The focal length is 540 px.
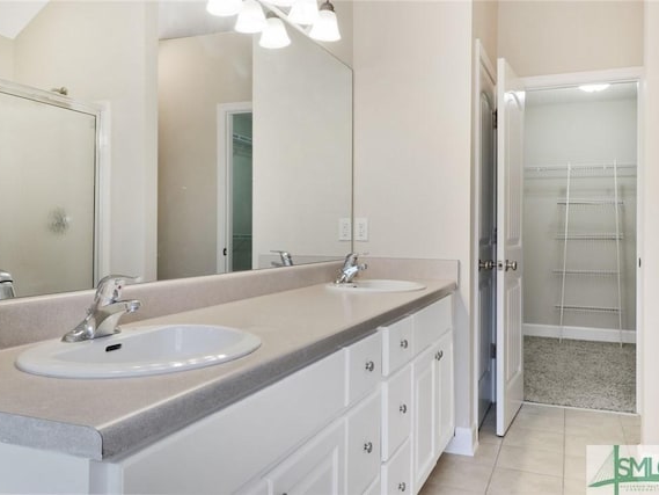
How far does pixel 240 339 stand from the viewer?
3.75 ft

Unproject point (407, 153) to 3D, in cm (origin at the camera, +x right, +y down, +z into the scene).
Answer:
(38, -46, 263)

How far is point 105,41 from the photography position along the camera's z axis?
1322mm

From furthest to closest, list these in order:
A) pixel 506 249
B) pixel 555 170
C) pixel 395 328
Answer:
1. pixel 555 170
2. pixel 506 249
3. pixel 395 328

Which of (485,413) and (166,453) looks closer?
(166,453)

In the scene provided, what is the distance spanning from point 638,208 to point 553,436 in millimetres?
1333

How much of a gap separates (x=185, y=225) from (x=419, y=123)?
140 centimetres

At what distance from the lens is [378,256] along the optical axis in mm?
2709

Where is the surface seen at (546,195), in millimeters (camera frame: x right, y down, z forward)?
(2105, -507, 5257)

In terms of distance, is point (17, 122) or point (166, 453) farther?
point (17, 122)

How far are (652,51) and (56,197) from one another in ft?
7.73

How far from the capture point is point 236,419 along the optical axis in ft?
2.95

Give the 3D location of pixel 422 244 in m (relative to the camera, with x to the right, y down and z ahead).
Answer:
(0.45, -0.02, 2.60)

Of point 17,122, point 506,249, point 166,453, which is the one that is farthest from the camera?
point 506,249

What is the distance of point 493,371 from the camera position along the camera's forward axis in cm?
322

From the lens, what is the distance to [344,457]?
4.28 ft

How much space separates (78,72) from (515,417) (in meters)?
2.78

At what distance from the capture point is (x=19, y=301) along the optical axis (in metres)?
1.08

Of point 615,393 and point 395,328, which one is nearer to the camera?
point 395,328

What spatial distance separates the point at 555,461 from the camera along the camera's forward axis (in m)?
2.46

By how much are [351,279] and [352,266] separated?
9 centimetres

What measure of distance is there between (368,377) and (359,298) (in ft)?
1.45

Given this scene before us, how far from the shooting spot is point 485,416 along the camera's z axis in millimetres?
3103
